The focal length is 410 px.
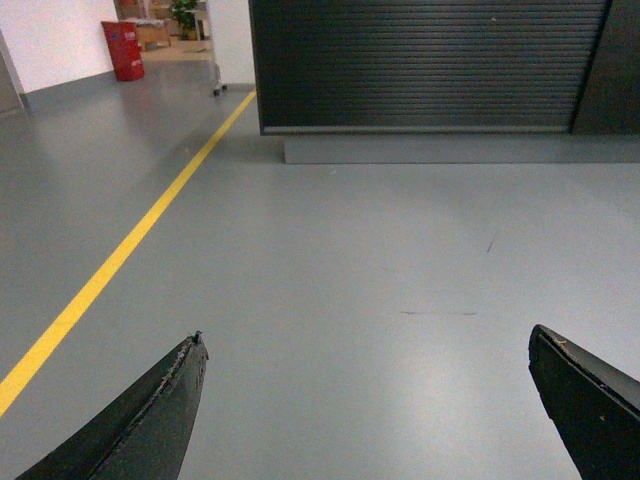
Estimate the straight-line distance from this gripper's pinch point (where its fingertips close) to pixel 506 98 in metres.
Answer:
1.768

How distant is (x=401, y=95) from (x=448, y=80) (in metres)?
0.189

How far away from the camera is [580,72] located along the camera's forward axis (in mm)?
1550

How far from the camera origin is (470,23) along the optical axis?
1.468 metres

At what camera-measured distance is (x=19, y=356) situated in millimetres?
888

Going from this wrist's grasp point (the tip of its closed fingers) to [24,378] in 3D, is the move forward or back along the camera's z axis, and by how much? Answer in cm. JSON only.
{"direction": "forward", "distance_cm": 73.5}

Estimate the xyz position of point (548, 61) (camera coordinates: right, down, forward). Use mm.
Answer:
(836, -716, 1530)

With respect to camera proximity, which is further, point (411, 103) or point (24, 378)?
point (411, 103)

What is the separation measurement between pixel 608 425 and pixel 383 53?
1647 millimetres

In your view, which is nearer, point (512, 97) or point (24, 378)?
point (24, 378)

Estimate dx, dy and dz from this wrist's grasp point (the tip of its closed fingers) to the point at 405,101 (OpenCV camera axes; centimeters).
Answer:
(29.3, -61.0, 150.3)

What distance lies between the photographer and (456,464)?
26.47 inches

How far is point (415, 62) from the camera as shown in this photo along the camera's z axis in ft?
5.036

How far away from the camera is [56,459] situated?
6.4 cm

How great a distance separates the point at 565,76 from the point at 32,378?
1.946 m

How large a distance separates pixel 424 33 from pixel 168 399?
1.677 meters

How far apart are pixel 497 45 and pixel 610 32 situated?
39.6 cm

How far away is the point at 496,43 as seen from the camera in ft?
4.925

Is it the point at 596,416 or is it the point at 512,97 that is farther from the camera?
the point at 512,97

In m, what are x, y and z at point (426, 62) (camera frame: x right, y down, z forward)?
(0.370, -0.713, 1.535)

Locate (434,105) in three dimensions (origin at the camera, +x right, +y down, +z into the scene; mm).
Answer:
(420, -574, 1612)

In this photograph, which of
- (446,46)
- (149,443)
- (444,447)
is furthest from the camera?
(446,46)

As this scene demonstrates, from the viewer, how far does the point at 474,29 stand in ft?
4.848

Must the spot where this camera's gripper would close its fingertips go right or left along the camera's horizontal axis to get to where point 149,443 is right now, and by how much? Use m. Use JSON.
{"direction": "left", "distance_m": 0.043}

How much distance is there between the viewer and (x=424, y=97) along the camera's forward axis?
1.599 m

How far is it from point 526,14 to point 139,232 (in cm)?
157.7

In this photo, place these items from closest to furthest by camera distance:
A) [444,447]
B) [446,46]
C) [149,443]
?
1. [149,443]
2. [444,447]
3. [446,46]
